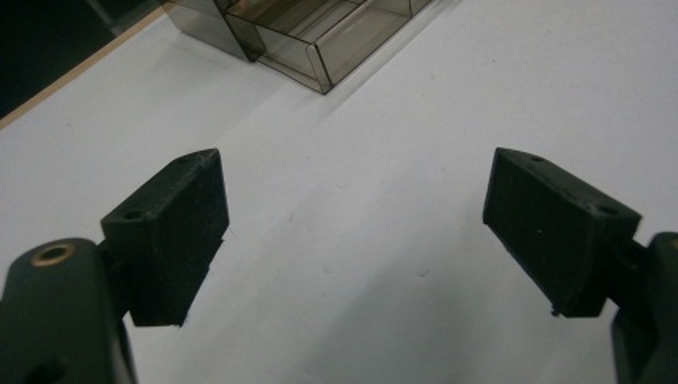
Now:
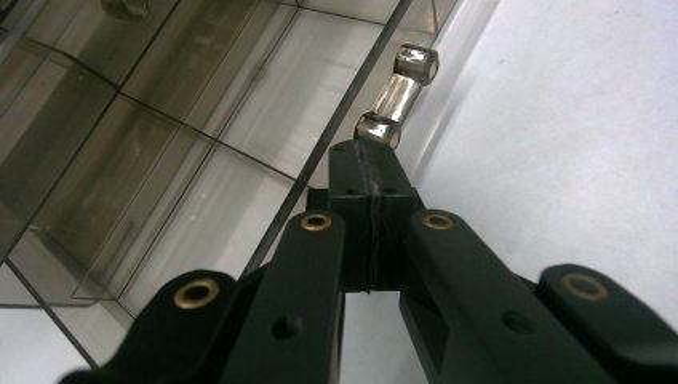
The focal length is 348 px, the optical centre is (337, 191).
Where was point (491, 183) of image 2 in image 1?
[491, 0]
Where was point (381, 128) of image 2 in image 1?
out of view
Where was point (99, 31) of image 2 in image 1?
out of view
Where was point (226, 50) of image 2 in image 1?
out of view
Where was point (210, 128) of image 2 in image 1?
out of view
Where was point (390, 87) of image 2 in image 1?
out of view
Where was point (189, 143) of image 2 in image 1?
out of view
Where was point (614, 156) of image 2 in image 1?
out of view
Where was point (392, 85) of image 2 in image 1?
out of view
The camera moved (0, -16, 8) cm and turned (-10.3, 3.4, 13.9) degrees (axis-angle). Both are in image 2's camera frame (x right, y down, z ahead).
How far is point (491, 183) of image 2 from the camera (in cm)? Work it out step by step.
Same point in image 1: (491, 0)
Lens distortion: small
Without the rotation = (491, 0) rotated by (10.3, -3.4, -13.9) degrees = (423, -120)
Disparity in y = -120 - 183 = -303 px
Pixels from centre = -120 - 191 = -311 px
Depth = (focal length * move down - pixels from centre * move ahead) / disparity = (348 * (-16) - (-311) * 8) / (-303) = (-5568 - (-2488)) / (-303) = -3080 / (-303) = 10.2 cm
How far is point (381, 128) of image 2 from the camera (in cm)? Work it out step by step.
Same point in image 1: out of view, so can't triangulate
Estimated depth ~ 9.5 cm
